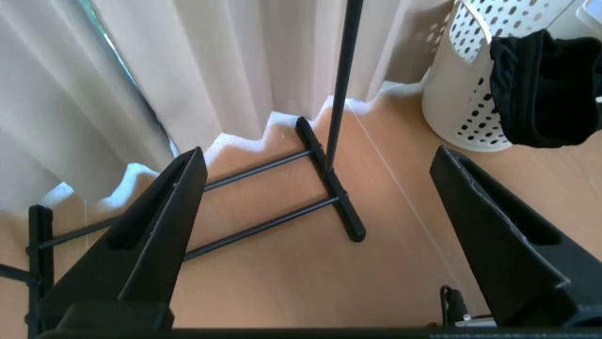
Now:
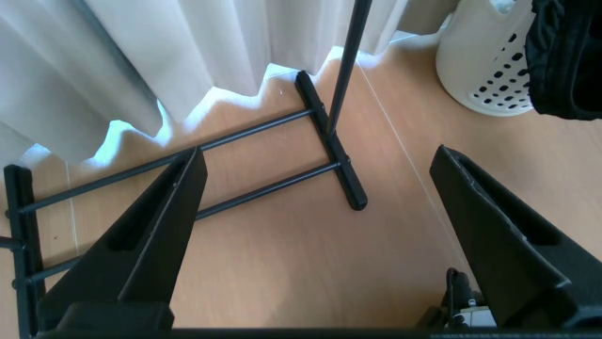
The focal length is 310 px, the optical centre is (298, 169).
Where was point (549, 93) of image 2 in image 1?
[516, 125]
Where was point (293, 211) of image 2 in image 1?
[296, 243]
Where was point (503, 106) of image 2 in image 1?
[486, 142]
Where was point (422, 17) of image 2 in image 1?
[406, 68]
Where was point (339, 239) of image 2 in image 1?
[339, 270]
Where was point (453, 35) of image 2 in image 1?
[433, 82]
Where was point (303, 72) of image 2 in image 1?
[302, 117]
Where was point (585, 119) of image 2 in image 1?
[552, 146]
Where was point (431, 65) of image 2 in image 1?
[418, 110]
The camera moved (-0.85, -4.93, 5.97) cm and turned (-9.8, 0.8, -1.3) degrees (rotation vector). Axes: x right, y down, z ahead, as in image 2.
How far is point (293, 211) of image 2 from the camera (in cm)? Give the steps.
In image 1: (296, 243)
Lens distortion: small
Corrected for the turn = (296, 243) rotated by (9.8, -0.8, 1.3) degrees = (291, 189)
Disparity in y = 189 - 211 = -22 px
Pixels from centre = 189 - 169 = 20 px
Depth = (focal length · move down - pixels from centre · move ahead) / disparity = (310 · (-4.93) - 20 · 5.97) / (-22) = (-1528.3 - 119.4) / (-22) = -1647.7 / (-22) = 74.9 cm
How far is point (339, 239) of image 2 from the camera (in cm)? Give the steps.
In image 1: (339, 270)
Lens distortion: small
Corrected for the turn = (339, 270) rotated by (9.8, -0.8, 1.3) degrees = (331, 215)
Disparity in y = 215 - 239 = -24 px
Pixels from centre = 215 - 169 = 46 px
Depth = (focal length · move down - pixels from centre · move ahead) / disparity = (310 · (-4.93) - 46 · 5.97) / (-24) = (-1528.3 - 274.62) / (-24) = -1802.92 / (-24) = 75.1 cm
